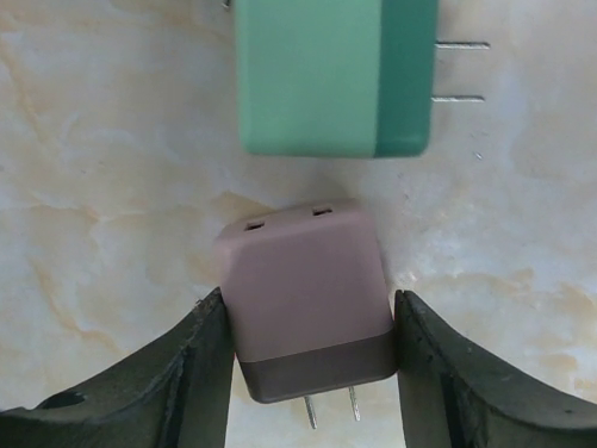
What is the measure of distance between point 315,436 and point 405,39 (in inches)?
5.01

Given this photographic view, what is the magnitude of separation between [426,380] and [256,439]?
8.9 cm

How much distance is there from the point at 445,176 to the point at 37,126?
4.52 inches

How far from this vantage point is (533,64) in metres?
0.144

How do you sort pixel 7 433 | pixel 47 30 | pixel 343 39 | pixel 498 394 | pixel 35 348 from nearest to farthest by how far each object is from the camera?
pixel 7 433 < pixel 498 394 < pixel 343 39 < pixel 47 30 < pixel 35 348

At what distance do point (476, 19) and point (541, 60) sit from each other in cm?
2.3

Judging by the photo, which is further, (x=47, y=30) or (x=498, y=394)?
(x=47, y=30)

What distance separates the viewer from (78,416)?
0.062 m

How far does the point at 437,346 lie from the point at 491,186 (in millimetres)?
71

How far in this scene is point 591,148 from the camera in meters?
0.151

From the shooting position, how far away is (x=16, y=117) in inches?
5.53

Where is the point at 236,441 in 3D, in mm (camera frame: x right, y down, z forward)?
(-21, 73, 170)

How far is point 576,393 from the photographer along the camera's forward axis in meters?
0.172

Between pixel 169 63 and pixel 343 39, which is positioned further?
pixel 169 63

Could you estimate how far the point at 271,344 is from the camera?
12.6cm

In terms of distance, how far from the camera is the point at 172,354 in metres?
0.095

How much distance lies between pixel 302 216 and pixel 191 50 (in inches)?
2.11

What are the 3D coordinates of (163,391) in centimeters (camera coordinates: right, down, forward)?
(-2.0, 2.5, 7.8)

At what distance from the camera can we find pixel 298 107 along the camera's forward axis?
11.8cm

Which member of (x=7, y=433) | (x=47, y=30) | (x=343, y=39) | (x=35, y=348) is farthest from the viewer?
(x=35, y=348)

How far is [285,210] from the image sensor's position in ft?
0.481

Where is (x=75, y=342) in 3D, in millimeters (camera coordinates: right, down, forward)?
(-68, 36, 158)
